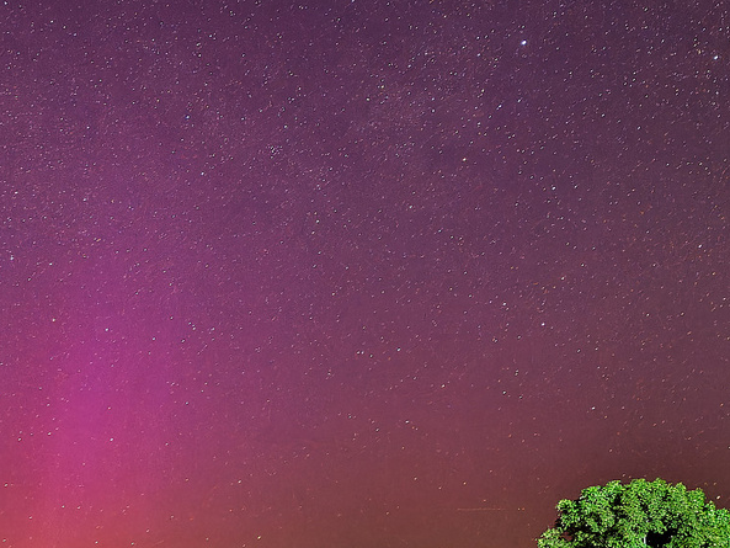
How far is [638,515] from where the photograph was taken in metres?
42.0

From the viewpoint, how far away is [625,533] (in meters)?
41.9

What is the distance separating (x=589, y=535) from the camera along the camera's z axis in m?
42.7

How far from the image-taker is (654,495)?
4235 centimetres

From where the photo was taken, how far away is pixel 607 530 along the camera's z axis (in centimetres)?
4239

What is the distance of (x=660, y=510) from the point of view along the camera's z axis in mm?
42168
